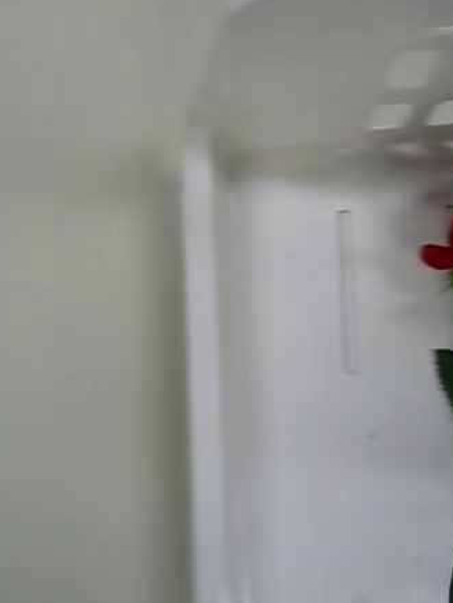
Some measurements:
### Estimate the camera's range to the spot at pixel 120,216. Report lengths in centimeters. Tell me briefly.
The range from the camera to the spot at pixel 120,216 is 26.9cm.

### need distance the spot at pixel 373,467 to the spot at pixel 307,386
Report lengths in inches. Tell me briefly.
The distance of the spot at pixel 373,467 from the spot at pixel 307,386 is about 1.8in.

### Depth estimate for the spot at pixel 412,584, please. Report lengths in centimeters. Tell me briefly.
From where the picture was taken, the spot at pixel 412,584 is about 24.6cm away.

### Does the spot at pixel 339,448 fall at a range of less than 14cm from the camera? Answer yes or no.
No.

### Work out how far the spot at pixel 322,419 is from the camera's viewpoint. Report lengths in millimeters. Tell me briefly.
The z-distance from the camera to the spot at pixel 322,419 is 248mm.

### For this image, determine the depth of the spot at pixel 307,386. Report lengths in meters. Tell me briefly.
From the lens, the spot at pixel 307,386 is about 0.248m away.

